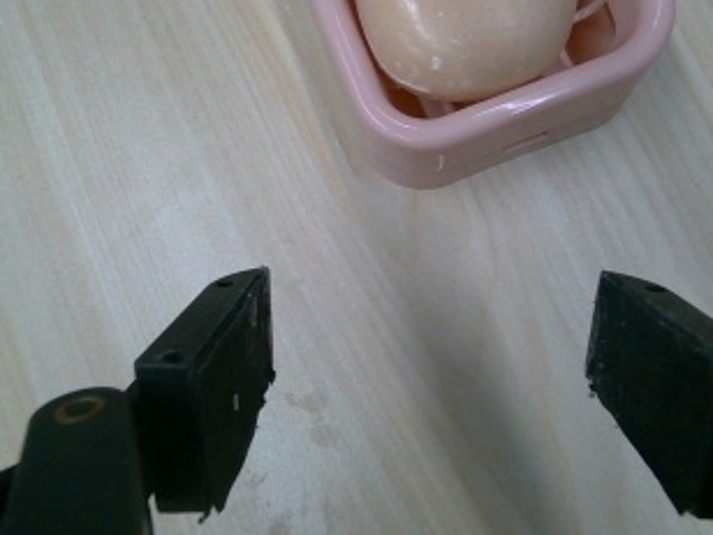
point [33, 258] rearward offset from point [383, 133]	45 mm
sensor-to-point [570, 424] distance	143 mm
point [711, 267] distance to camera	143 mm
point [128, 297] depth from viewpoint	166 mm
point [100, 165] depth from viewpoint	171 mm
depth of point [269, 17]	168 mm
point-to-point distance point [570, 424]–point [100, 165]	170 mm
